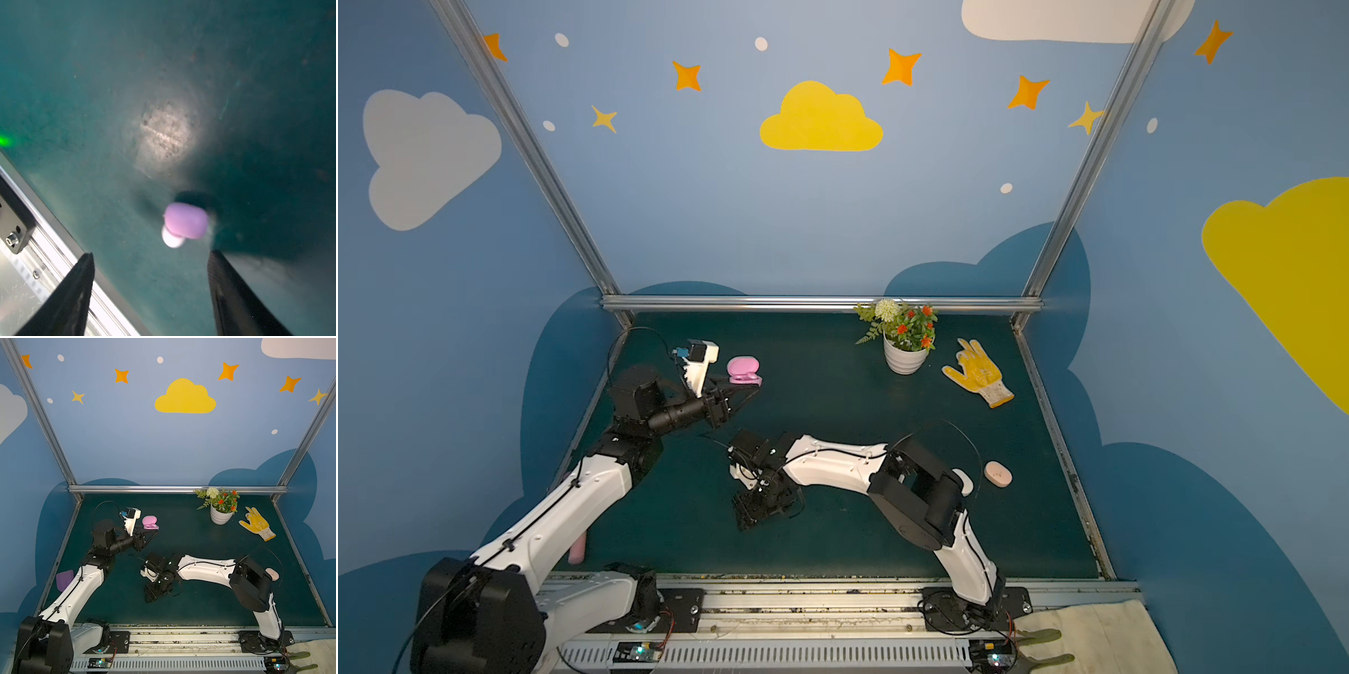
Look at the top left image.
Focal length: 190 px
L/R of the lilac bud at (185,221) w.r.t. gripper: Right
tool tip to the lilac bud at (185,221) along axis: 0.9 cm
